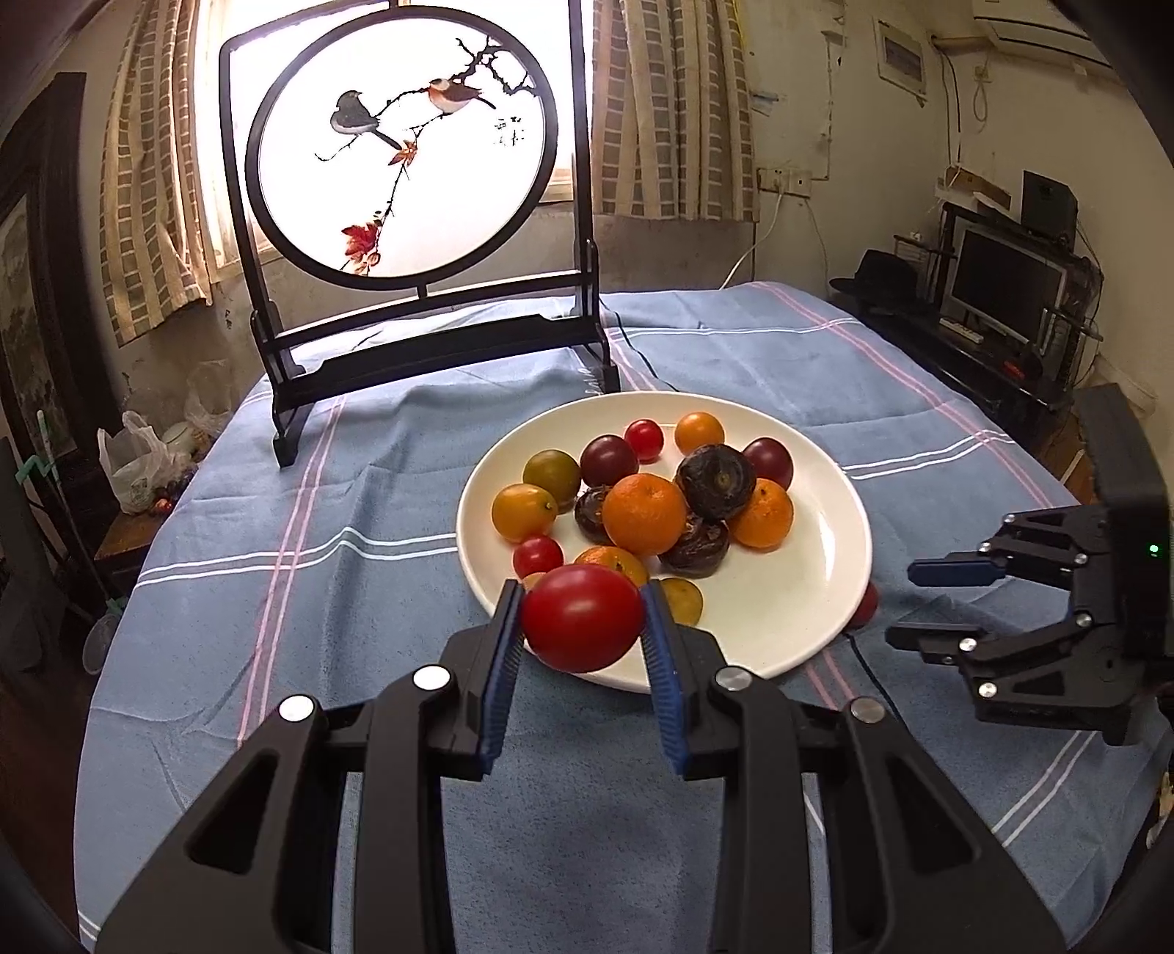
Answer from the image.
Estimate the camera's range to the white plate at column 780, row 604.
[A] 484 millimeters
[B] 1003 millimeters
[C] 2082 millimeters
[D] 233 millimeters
[D] 233 millimeters
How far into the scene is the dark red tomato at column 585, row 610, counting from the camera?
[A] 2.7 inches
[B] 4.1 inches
[B] 4.1 inches
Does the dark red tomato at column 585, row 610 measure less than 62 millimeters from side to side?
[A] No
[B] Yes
[B] Yes
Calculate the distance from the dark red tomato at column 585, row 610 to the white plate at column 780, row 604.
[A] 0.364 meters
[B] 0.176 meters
[B] 0.176 meters
